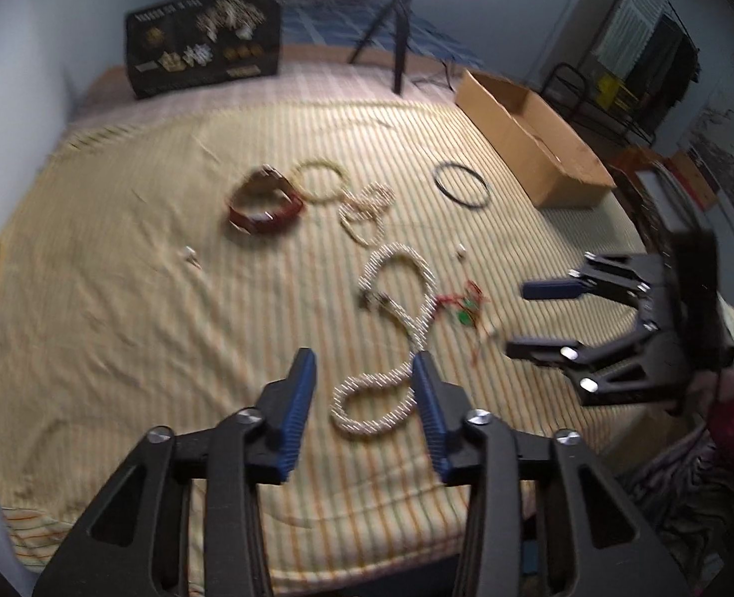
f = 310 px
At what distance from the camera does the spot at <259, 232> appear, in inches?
approx. 9.1 in

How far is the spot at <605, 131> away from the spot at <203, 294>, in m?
approx. 2.990 m

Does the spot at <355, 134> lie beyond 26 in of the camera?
no

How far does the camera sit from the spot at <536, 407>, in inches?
approx. 8.7 in

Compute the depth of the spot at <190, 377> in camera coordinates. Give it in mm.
approx. 177 mm

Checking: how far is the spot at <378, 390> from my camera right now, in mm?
approx. 206 mm

